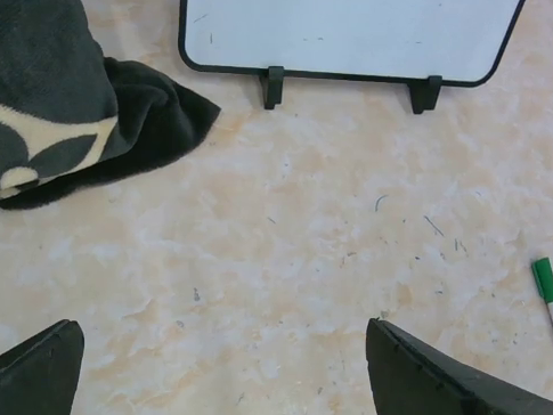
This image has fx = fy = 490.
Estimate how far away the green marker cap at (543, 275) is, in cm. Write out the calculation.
Actual size ≈ 3.8 cm
Edges: (539, 260), (551, 302)
Size in the image = √((551 - 539)² + (302 - 260)²) = 44 px
Distance = focal length · actual size / size in the image = 490 · 3.8 / 44 = 42.3 cm
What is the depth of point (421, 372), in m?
0.11
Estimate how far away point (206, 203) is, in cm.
39.8
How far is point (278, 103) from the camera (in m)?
0.43
